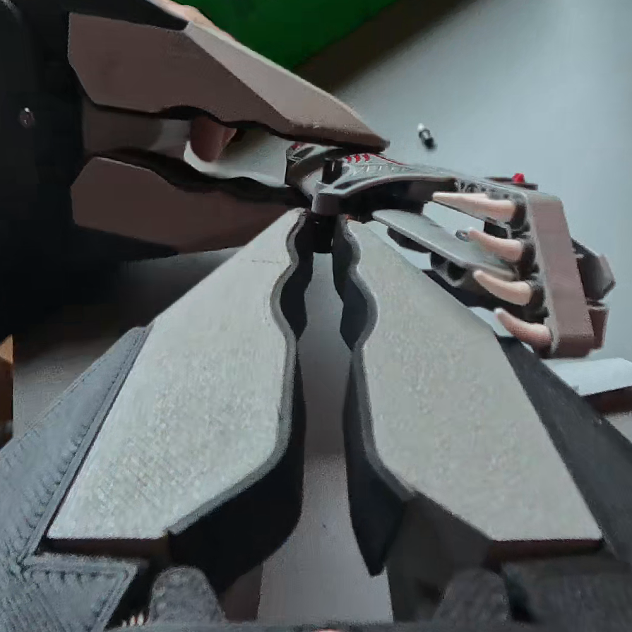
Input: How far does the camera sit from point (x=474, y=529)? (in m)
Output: 0.067 metres
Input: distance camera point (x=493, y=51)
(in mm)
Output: 303 millimetres
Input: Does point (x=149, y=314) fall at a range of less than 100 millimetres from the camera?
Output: No
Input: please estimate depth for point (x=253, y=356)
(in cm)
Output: 9.1 centimetres
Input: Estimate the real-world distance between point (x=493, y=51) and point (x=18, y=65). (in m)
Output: 0.241 metres
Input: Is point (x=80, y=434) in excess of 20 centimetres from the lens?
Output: No
